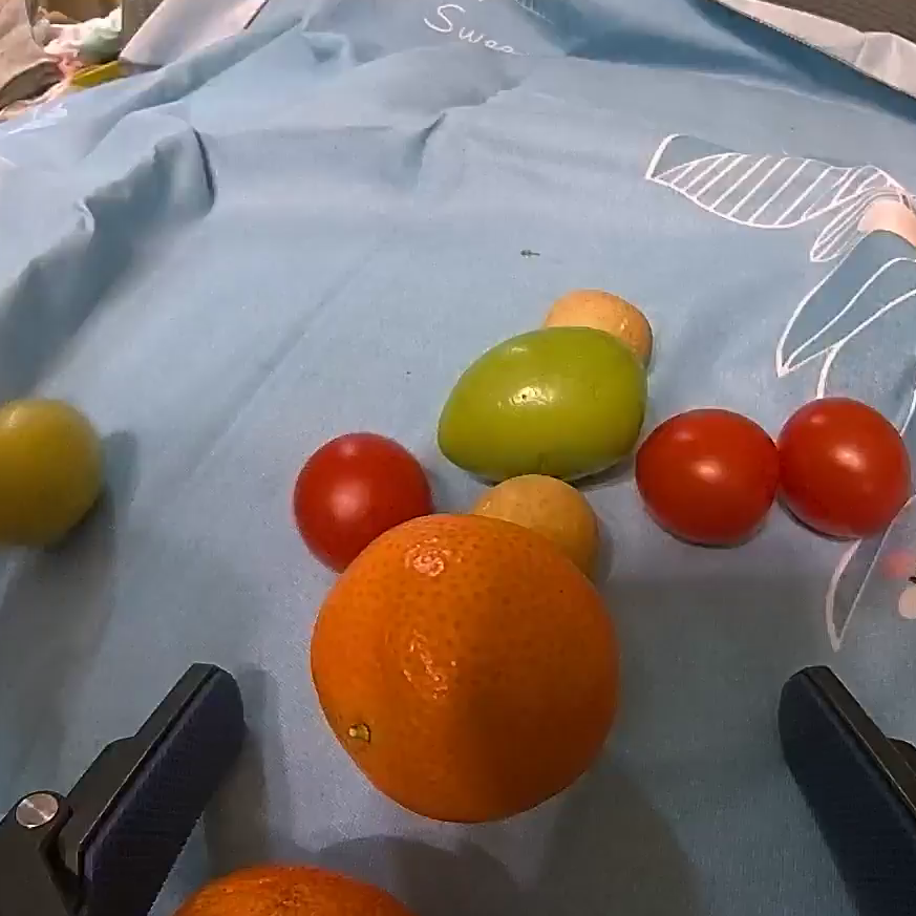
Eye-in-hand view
Give your best guess for how wide the large orange is. Roughly is fine. Write numbers in words.
Forty-two millimetres
Camera-to-large orange range? Roughly is fine. Write numbers in words.
Seventy-eight millimetres
